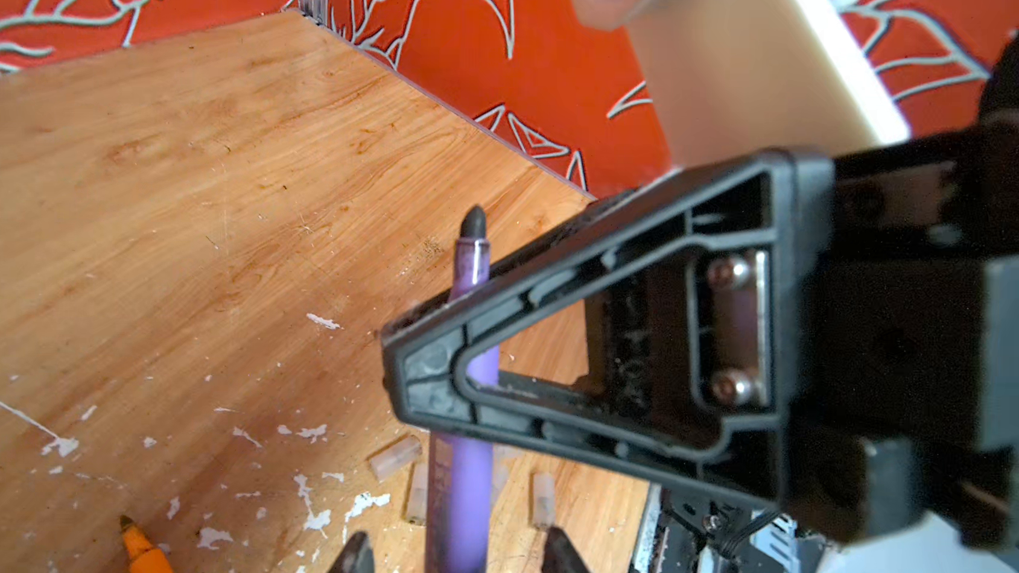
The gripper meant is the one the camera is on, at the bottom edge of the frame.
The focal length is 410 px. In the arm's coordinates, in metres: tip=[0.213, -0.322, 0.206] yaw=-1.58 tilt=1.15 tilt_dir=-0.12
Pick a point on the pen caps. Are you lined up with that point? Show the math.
Pen caps: pixel (393, 458)
Spot straight below the gripper: (445, 555)
Gap right in the image: about 0.006 m (measured in the arm's xy plane; from this camera angle, the point appears left of the landing spot)
Gap up in the image: about 0.087 m
Image right, in the arm's axes = (cos(yaw), sin(yaw)) = (cos(-1.58), sin(-1.58)) = (-0.009, -1.000)
Image up, in the arm's axes = (-sin(yaw), cos(yaw)) = (1.000, -0.009)
Move = gap right * image right + gap up * image up = 0.006 * (-0.009, -1.000) + 0.087 * (1.000, -0.009) = (0.087, -0.007) m
Target = tip + move = (0.213, -0.322) + (0.087, -0.007) = (0.300, -0.329) m
Distance to move = sqrt(0.087^2 + (-0.007)^2) = 0.087 m
Lined up (within 0.02 m)? 0.087 >= 0.02, so no
